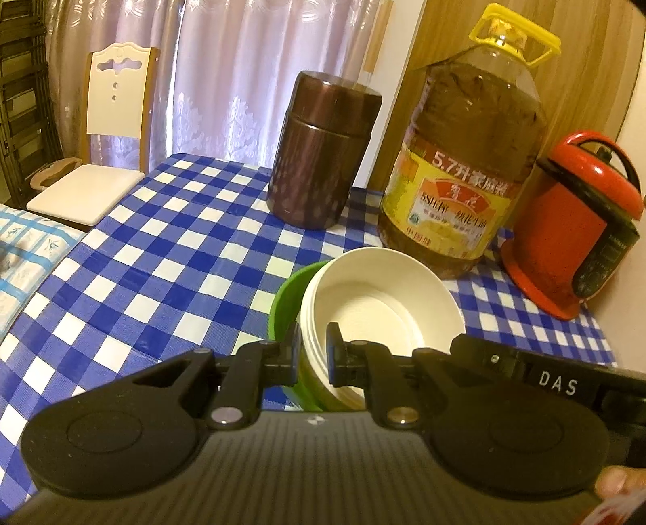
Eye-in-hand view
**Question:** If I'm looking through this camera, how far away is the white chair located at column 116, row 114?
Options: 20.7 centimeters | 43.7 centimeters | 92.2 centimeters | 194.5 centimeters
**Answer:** 92.2 centimeters

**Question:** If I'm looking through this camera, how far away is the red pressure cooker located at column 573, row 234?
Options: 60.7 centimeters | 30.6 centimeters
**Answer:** 30.6 centimeters

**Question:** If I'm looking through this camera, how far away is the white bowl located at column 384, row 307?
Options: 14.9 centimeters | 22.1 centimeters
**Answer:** 22.1 centimeters

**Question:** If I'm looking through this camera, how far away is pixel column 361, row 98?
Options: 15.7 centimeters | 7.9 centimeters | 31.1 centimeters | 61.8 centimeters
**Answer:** 31.1 centimeters

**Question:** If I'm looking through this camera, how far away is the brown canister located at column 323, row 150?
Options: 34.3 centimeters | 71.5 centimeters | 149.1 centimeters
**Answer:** 34.3 centimeters

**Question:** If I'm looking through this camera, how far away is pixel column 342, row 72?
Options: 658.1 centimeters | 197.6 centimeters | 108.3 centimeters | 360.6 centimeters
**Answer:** 108.3 centimeters

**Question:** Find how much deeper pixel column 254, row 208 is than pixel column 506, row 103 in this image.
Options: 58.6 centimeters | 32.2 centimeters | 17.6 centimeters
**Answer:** 17.6 centimeters

